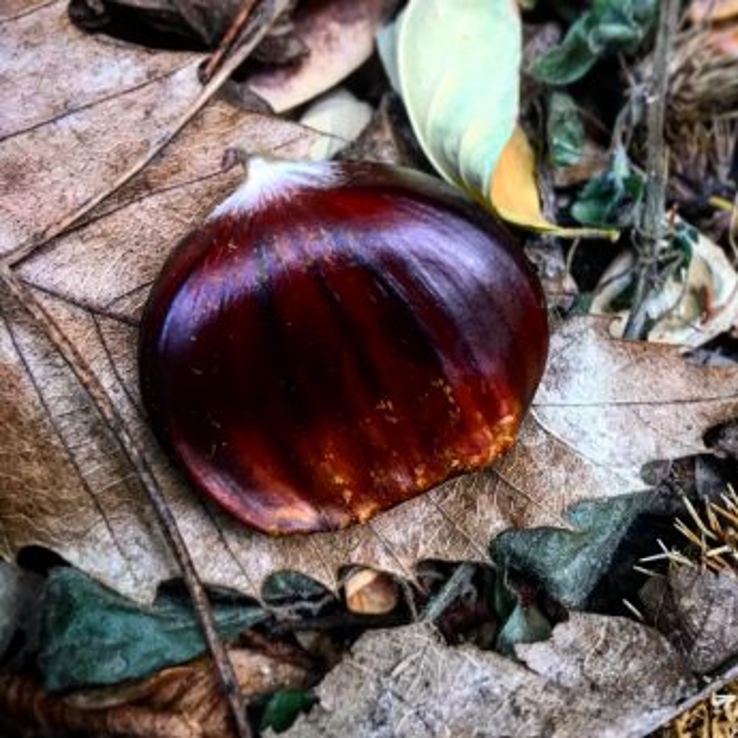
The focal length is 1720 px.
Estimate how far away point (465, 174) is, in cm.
14.4
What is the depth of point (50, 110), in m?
0.141
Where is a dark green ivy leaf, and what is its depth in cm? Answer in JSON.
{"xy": [123, 632], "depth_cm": 13.5}
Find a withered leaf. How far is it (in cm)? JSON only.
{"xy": [706, 612], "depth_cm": 13.2}
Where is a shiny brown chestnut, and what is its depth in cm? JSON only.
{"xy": [341, 343], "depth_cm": 12.7}
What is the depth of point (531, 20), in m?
0.157
